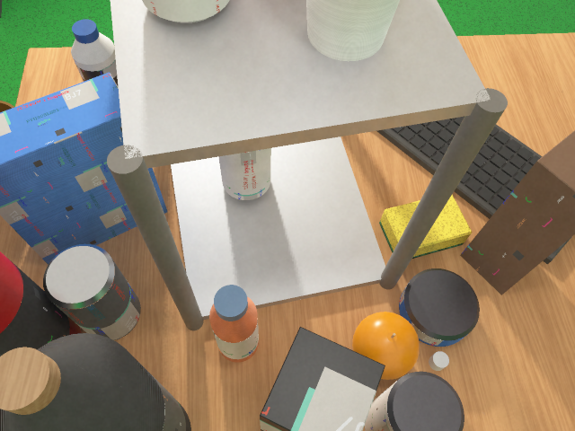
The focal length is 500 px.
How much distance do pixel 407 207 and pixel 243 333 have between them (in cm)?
27.0

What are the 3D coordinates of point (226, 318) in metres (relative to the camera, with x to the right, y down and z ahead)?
(-0.054, 0.091, 0.443)

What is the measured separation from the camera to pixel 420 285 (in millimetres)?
572

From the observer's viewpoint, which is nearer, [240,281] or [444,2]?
[240,281]

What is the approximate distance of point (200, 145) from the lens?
0.990 feet

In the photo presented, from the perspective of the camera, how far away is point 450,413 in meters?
0.424

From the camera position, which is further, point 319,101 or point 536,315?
point 536,315

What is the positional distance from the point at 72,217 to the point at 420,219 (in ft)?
1.212

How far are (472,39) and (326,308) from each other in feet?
1.727

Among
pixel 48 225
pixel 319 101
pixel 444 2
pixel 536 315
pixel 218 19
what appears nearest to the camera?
pixel 319 101

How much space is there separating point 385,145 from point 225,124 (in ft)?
1.445

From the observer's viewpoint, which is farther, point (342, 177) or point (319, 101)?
point (342, 177)

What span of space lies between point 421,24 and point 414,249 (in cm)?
22.6

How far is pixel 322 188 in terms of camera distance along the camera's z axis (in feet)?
2.156

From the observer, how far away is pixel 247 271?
59.7 centimetres

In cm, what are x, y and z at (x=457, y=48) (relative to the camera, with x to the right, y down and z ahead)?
(11.8, -11.6, 34.9)

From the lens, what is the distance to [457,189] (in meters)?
0.667

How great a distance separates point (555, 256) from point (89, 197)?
0.565 metres

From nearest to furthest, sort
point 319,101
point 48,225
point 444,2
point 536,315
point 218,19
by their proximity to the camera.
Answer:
1. point 319,101
2. point 218,19
3. point 48,225
4. point 536,315
5. point 444,2

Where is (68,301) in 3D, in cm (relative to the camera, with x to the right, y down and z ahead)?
(-20.0, 7.8, 45.9)

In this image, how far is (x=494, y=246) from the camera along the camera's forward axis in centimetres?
56.6

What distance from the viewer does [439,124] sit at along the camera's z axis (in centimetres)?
71.3

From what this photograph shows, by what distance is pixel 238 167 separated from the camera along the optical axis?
57.3 cm
